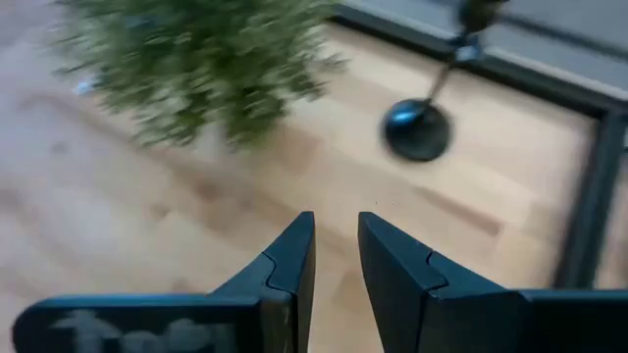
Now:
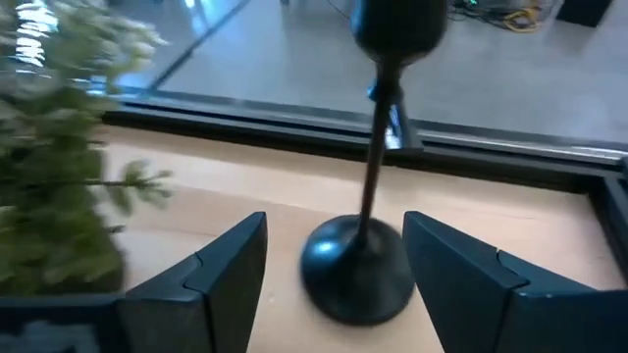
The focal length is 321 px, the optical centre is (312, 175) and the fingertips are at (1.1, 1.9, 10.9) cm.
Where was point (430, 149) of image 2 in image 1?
[489, 65]
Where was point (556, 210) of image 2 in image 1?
[563, 126]
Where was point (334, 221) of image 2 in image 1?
[411, 100]
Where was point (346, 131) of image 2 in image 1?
[448, 42]
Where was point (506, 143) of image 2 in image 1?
[548, 70]
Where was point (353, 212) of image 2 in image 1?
[424, 95]
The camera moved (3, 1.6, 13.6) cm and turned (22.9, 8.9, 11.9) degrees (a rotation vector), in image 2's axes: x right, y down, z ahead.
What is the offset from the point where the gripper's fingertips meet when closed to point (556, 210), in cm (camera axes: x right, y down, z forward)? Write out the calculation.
Same point in image 1: (563, 126)
Lens distortion: small
With the camera's turn undone = (563, 126) rotated by (-22.9, -8.9, -11.9) degrees = (488, 213)
Shift in x = 488 - 556 = -68 px
Pixels from centre = 488 - 312 = 176 px
Depth = (focal length × move right - pixels from centre × move ahead) / shift = (321 × 3 - 176 × 13.6) / (-68) = (963 - 2393.6) / (-68) = -1430.6 / (-68) = 21.0 cm
Right of the camera ≈ 16.2 cm
Down from the camera ≈ 2.3 cm
Offset = (right, down, depth) - fingertips = (16.2, 2.3, 21.0) - (1.1, 1.9, 10.9) = (15.1, 0.4, 10.1) cm
Is that point where the fingertips would close? no
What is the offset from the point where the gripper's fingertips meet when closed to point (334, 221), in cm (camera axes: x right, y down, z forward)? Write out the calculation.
Same point in image 1: (411, 100)
Lens distortion: small, but there's too little parallax to triangulate reliably
Depth by eye ≈ 20.7 cm
Right of the camera = (x - centre x) × depth / focal length = (334 - 312) × 20.7 / 321 = 1.4 cm
Down from the camera = (y - centre y) × depth / focal length = (221 - 175) × 20.7 / 321 = 3.0 cm
Offset = (right, down, depth) - fingertips = (1.4, 3.0, 20.7) - (1.1, 1.9, 10.9) = (0.3, 1.1, 9.8) cm
Is that point where the fingertips would close? no
